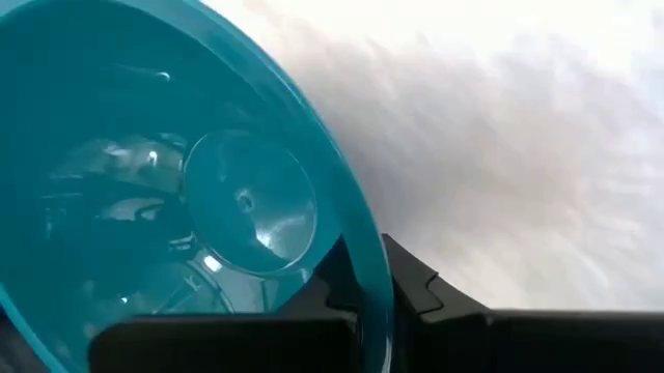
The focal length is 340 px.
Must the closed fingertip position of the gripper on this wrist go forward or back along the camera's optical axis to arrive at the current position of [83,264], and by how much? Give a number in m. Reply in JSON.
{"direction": "forward", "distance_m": 0.043}

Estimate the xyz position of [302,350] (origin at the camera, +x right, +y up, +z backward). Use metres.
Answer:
(-0.003, -0.017, -0.035)

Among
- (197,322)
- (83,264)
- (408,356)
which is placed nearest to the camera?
(197,322)

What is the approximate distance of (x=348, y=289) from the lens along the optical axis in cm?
6.7

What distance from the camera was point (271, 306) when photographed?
0.13m

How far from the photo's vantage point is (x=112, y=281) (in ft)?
0.50

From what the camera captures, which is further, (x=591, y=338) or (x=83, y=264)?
(x=83, y=264)

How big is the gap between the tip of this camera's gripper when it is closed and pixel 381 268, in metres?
0.04

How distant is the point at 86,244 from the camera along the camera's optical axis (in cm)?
15.1

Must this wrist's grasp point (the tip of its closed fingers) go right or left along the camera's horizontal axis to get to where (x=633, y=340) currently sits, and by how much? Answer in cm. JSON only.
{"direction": "right", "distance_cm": 2.1}

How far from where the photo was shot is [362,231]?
0.07 meters

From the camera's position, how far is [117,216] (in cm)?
15.0

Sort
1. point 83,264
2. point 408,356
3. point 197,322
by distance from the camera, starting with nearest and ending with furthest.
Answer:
point 197,322 < point 408,356 < point 83,264

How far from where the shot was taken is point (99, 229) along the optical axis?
150mm

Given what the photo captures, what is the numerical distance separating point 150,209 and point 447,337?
0.464 feet

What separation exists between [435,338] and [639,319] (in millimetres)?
26

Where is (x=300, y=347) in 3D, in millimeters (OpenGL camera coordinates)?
(-3, -16, -34)

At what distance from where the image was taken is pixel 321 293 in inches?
2.56

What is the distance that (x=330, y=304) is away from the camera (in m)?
0.06

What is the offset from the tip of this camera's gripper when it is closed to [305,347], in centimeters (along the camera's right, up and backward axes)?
(-1.3, 0.2, 7.5)

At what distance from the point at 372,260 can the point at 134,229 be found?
12.7cm

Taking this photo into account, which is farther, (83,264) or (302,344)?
(83,264)

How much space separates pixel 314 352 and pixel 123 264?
153 mm

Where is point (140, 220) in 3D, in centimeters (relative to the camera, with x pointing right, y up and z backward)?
(-8.7, -1.5, -15.1)

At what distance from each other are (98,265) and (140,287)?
0.87 inches

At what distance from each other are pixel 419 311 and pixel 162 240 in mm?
131
